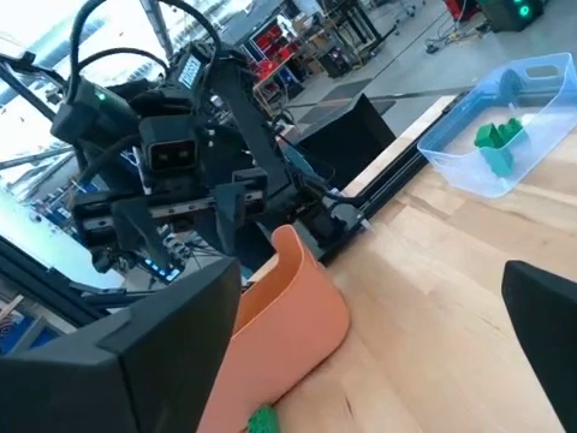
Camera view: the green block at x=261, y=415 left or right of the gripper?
left
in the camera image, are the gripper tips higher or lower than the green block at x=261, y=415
higher
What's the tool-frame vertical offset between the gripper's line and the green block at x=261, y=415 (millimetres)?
down by 328 millimetres
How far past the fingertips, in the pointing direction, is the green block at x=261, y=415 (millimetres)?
247 millimetres
